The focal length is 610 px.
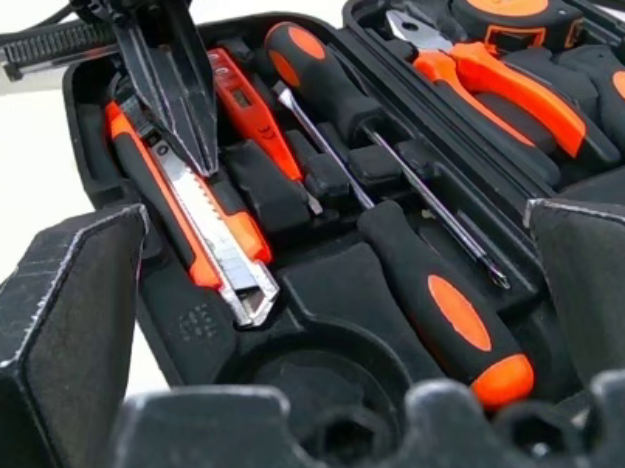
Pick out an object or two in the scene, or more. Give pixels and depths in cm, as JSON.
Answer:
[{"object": "knife", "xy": [196, 211], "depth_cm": 22.4}]

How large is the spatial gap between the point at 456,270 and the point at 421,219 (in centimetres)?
3.7

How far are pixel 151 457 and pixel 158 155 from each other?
0.684ft

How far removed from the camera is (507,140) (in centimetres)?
25.6

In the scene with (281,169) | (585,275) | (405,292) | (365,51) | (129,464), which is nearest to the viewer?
(129,464)

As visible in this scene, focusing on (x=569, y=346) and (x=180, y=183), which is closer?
(x=569, y=346)

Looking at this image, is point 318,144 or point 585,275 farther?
point 318,144

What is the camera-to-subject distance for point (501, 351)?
18.6 centimetres

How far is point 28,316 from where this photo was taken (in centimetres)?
6.2

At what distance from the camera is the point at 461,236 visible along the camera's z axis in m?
0.23

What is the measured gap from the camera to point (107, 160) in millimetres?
238

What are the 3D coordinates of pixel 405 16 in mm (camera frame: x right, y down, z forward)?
(51, -120, 330)

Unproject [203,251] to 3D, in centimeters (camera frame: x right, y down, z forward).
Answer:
(-3.7, 0.6, 21.1)

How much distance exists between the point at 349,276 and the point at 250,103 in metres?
0.11

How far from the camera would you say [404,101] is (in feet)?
0.88

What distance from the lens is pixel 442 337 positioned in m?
0.19

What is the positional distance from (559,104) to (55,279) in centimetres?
25.7

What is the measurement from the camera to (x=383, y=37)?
0.33 meters
